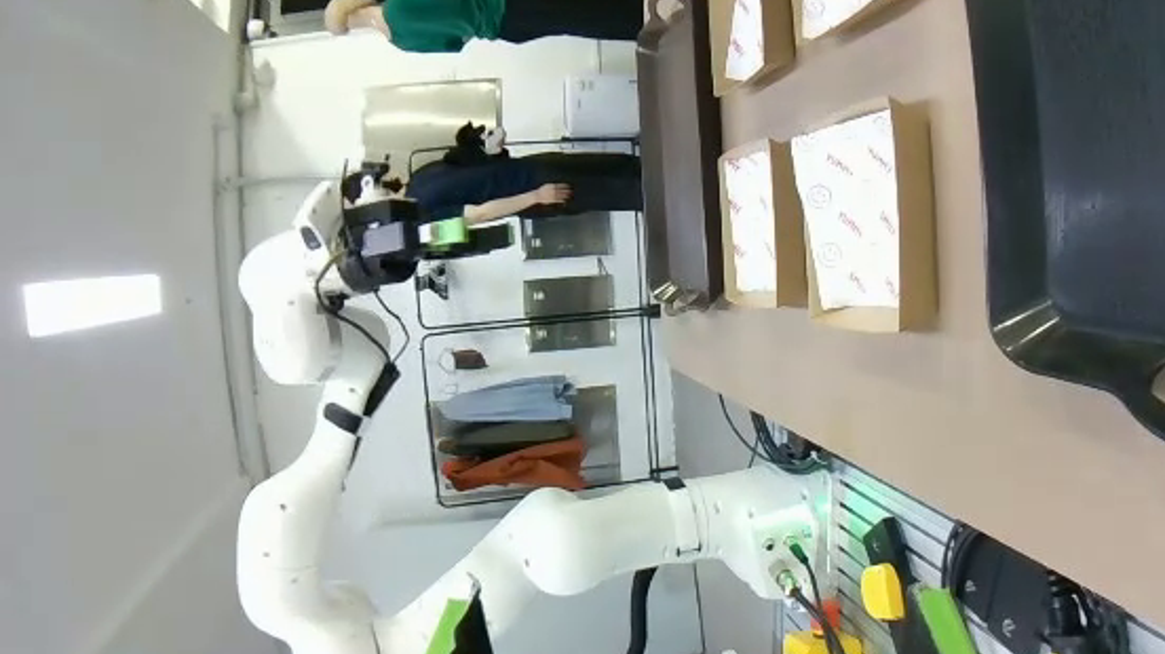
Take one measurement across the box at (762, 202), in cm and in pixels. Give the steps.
Actual size ≈ 14.8 cm
Endpoints: (760, 142), (766, 306)
Size in pixels = √((766 − 760)² + (306 − 142)²) = 164 px
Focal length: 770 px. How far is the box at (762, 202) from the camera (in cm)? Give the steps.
Distance from the camera = focal length × actual size / size in pixels = 770 × 14.8 / 164 = 69.5 cm
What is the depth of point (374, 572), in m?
4.388
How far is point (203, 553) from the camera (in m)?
2.897
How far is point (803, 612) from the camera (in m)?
0.988
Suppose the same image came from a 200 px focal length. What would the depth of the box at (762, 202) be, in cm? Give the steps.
Distance from the camera = focal length × actual size / size in pixels = 200 × 14.8 / 164 = 18.0 cm
